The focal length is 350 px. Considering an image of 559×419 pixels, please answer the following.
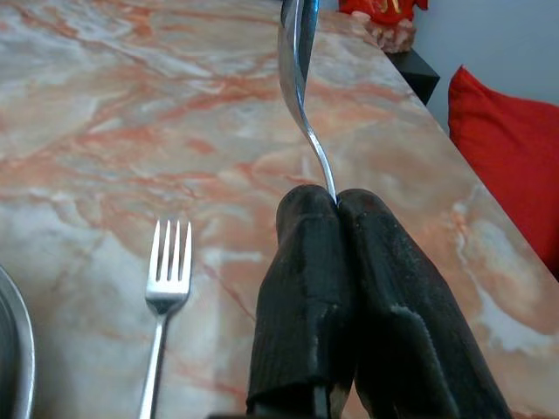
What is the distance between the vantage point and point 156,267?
8.00 inches

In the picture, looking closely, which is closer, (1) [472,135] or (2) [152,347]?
(2) [152,347]

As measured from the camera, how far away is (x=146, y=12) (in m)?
0.530

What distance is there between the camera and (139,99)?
0.339 m

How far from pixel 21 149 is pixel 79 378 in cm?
19.1

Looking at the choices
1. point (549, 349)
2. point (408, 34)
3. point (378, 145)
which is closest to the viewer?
point (549, 349)

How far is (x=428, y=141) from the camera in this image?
377 millimetres

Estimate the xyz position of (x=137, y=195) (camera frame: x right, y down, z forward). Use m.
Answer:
(-0.100, -0.009, 0.246)

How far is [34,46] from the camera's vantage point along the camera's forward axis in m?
0.386

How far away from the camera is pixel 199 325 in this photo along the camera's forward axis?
0.601 ft

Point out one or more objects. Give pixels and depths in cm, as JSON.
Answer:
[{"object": "spoon", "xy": [298, 78], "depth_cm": 11.2}]

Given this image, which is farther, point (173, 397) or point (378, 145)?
point (378, 145)

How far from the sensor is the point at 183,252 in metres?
0.215

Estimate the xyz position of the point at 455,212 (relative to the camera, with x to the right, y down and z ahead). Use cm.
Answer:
(14.8, 0.4, 29.2)

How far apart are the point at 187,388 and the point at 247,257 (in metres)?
0.084

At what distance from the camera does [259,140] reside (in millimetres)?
321

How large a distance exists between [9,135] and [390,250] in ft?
1.031

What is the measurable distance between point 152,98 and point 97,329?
9.60 inches
